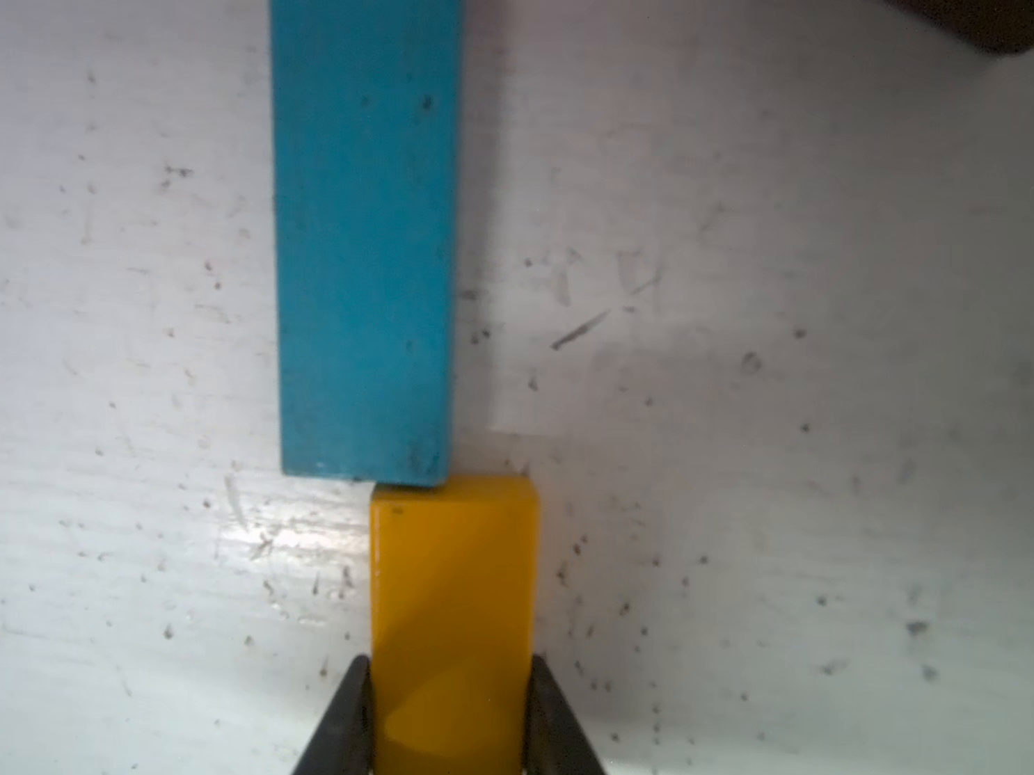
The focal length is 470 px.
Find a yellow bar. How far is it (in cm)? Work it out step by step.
Location: (458, 534)
Endpoints: (372, 655), (530, 655)
Apparent size = 530 - 372 = 158 px
Real size ≈ 2.8 cm
Depth = focal length × real size / apparent size = 470 × 2.8 / 158 = 8.3 cm
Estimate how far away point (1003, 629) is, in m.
0.091
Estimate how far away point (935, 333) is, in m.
0.083
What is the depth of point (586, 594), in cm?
9.7
